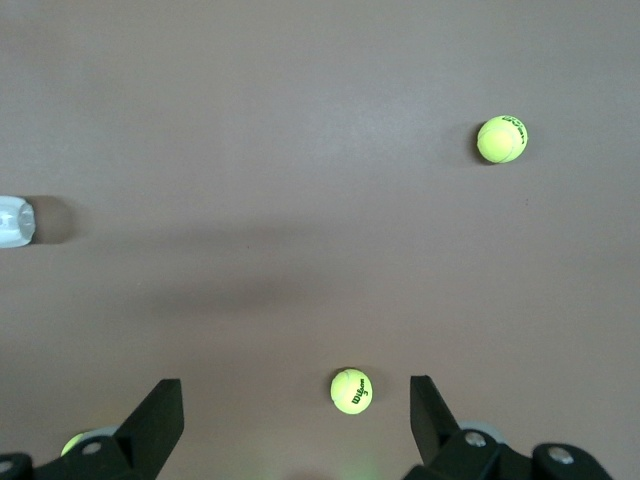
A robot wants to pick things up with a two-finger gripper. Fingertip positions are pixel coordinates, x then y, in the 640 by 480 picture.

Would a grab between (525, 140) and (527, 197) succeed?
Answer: No

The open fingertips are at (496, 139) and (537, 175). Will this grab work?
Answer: No

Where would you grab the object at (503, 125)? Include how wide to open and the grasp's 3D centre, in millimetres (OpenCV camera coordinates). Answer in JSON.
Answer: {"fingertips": [[497, 110], [500, 169]], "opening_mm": 85, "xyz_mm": [258, -149, 563]}

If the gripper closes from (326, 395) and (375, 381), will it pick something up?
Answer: Yes

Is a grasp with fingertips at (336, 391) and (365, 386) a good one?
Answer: No

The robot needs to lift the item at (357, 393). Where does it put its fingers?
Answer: [[325, 392], [377, 384]]

